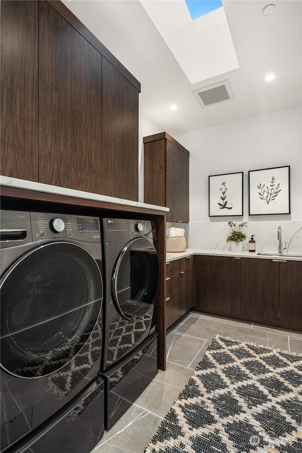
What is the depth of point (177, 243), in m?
3.059
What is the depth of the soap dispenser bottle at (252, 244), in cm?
312.1
